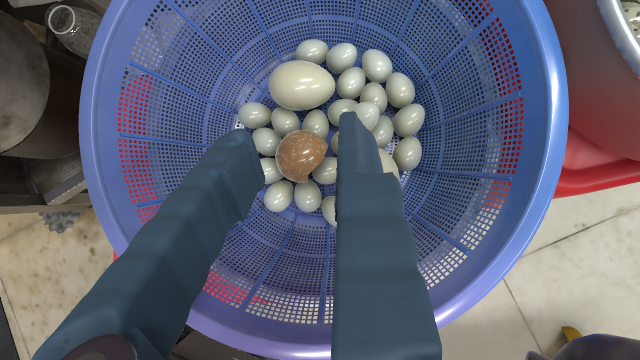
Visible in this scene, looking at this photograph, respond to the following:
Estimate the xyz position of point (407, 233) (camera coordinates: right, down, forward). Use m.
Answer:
(0.024, 0.015, 0.088)

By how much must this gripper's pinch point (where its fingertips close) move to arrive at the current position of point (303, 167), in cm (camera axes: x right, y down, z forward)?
(-2.6, 1.4, 5.7)

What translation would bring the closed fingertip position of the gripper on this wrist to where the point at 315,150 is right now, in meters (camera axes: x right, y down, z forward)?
(-0.017, 0.000, 0.057)

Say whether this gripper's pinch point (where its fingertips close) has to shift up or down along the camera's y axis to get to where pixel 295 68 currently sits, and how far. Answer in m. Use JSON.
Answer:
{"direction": "up", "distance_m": 0.065}

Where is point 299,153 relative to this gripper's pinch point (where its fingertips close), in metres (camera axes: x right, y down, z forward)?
(-0.029, 0.003, 0.055)

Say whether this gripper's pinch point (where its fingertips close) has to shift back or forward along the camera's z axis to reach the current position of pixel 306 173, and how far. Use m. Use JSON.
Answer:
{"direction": "forward", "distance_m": 0.061}

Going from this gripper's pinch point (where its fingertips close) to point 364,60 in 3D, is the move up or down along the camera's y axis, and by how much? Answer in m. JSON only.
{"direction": "up", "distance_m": 0.076}

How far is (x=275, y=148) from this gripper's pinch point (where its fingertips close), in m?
0.096

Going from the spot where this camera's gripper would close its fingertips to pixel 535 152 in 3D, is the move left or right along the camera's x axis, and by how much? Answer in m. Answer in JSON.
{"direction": "right", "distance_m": 0.104}

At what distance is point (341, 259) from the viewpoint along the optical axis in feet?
0.277

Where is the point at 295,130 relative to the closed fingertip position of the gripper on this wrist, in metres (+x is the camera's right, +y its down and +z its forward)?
(-0.035, -0.019, 0.081)

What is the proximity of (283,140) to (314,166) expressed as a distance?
3.4cm

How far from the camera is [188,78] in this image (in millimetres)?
262

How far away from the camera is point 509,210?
0.177 meters

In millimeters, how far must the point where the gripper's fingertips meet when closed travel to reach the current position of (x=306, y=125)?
83

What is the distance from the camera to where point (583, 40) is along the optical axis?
6.88 inches

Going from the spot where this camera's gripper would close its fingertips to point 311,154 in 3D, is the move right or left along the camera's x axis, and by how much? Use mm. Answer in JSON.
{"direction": "left", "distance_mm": 20}

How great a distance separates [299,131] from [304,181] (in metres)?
0.041

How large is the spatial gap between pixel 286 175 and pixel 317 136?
0.040m

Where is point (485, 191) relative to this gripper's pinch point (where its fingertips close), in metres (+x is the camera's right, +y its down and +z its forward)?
(0.089, 0.031, 0.006)
